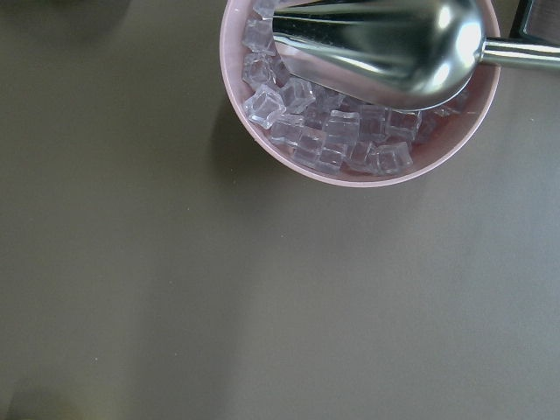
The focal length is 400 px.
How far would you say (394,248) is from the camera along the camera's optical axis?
1.220 feet

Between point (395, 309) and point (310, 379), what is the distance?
0.100m

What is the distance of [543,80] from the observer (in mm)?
382

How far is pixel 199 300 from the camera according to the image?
36.8 centimetres

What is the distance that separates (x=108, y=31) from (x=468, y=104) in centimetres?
32.6

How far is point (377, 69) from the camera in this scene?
283 millimetres

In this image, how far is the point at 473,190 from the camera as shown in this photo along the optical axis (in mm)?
375

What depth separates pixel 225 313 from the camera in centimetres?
36.7

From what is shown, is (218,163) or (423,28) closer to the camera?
(423,28)

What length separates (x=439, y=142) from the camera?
310 millimetres

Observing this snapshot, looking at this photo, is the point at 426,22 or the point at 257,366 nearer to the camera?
the point at 426,22

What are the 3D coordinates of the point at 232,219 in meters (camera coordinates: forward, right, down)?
(0.373, -0.045, 0.010)

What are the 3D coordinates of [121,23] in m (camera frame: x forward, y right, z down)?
(0.383, -0.152, -0.176)

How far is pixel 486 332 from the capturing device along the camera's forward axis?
1.206ft

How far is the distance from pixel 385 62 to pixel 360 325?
0.225 metres

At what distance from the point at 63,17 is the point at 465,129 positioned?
1.223ft

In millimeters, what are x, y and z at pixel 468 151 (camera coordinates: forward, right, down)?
(378, 175, -53)

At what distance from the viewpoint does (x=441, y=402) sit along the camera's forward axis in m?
0.363

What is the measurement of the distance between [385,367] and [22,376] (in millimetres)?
327

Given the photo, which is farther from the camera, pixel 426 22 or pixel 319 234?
pixel 319 234

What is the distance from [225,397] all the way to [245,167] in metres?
0.209
